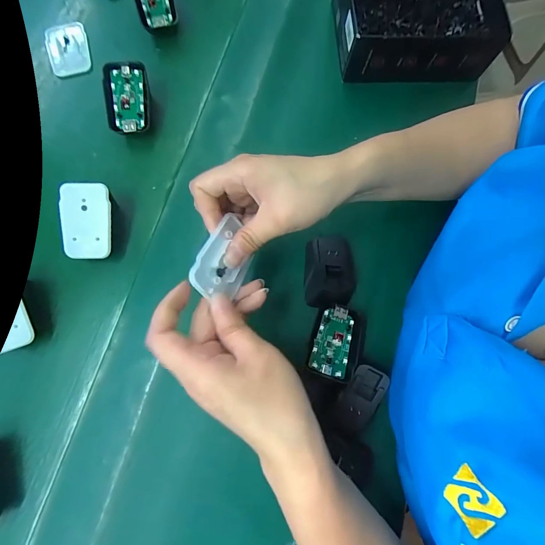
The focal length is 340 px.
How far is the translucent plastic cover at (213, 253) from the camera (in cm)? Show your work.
Opposite edges: (241, 222), (201, 296)
Real span ≈ 6.2 cm
Span in the image = sqrt((241 - 201)^2 + (296 - 222)^2) = 84 px
Distance from the camera = focal length * real span / span in the image = 340 * 6.2 / 84 = 25.1 cm
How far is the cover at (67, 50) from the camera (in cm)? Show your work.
Opposite edges: (63, 24), (73, 76)
Real span ≈ 6.2 cm
Span in the image = sqrt((73 - 63)^2 + (76 - 24)^2) = 53 px
Distance from the camera = focal length * real span / span in the image = 340 * 6.2 / 53 = 39.8 cm
